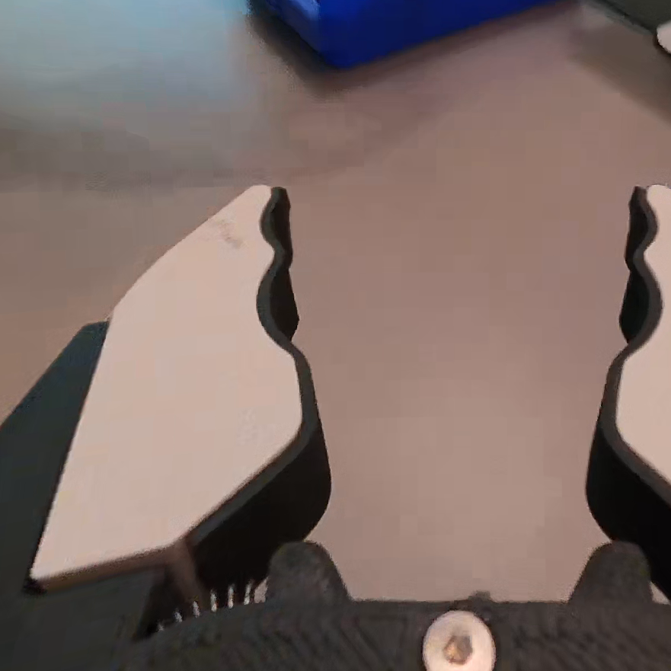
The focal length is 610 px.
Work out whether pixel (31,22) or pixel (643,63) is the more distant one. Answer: Pixel (31,22)
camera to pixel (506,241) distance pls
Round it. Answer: 35 centimetres
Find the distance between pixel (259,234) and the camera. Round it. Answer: 11 centimetres
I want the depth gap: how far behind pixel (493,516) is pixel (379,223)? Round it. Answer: 10 centimetres
